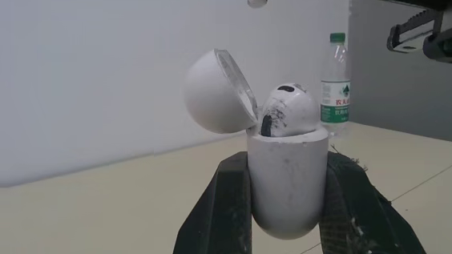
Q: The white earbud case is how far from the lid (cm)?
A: 2.7 cm
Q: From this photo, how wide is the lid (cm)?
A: 1.7 cm
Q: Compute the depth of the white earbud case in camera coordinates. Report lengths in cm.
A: 7.5 cm
